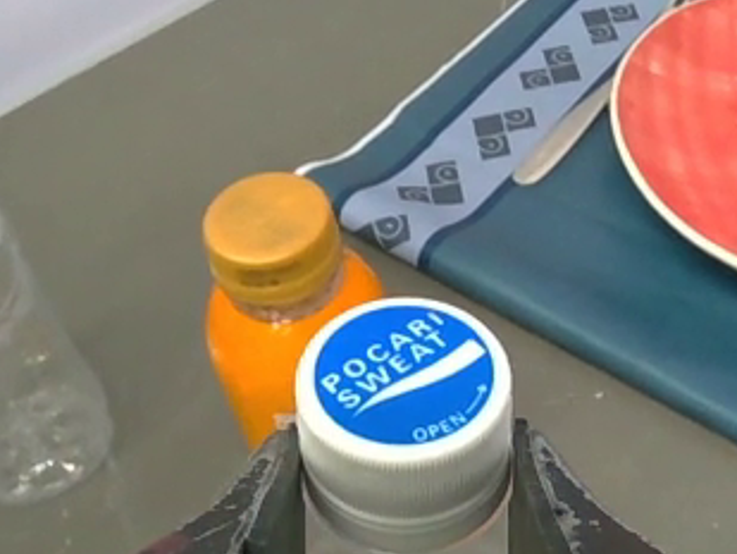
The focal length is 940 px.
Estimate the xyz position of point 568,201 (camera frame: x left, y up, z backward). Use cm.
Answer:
(-9.3, 3.4, -42.9)

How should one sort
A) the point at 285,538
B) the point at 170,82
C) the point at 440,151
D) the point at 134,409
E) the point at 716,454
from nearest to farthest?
the point at 285,538 → the point at 716,454 → the point at 134,409 → the point at 440,151 → the point at 170,82

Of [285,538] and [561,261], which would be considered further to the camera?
[561,261]

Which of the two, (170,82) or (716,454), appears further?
(170,82)

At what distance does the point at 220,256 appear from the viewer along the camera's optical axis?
0.278 m

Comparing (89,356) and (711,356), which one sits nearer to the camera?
(711,356)

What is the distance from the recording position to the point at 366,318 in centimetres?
13.3

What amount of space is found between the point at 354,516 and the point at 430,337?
0.027m

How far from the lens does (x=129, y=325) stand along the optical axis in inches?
16.47

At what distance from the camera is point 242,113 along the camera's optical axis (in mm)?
504

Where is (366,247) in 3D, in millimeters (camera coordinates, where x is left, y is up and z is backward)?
(0, 13, -430)

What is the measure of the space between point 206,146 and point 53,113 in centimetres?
9.7

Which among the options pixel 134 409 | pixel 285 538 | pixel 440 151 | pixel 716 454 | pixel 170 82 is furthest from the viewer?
pixel 170 82

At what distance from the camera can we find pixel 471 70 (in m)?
0.501

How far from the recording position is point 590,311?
1.255 ft

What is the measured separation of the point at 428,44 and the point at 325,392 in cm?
42.6

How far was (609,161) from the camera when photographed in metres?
0.443

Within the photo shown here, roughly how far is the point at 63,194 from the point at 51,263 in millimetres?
46

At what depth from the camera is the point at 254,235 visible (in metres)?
0.280

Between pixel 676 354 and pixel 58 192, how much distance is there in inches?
12.18

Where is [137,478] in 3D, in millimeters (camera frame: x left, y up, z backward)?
(90, -79, -367)

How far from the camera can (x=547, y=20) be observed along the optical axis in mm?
522
